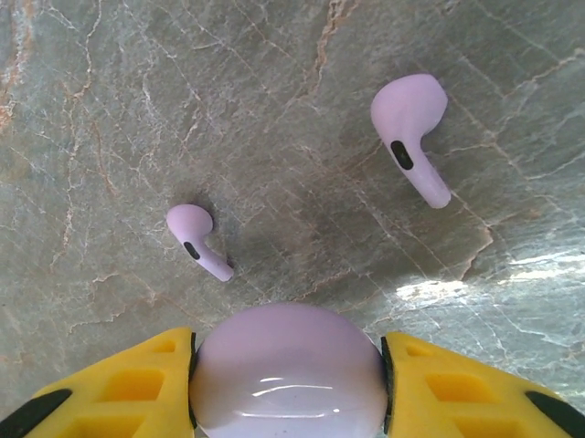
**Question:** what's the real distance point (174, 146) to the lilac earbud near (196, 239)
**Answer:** I'd say 0.033 meters.

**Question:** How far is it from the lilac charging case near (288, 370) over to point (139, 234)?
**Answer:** It's about 0.100 meters.

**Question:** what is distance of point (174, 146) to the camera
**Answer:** That's 0.122 meters.

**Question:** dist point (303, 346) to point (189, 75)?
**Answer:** Somewhere around 0.084 meters.

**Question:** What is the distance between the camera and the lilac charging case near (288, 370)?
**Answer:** 0.078 meters or so.

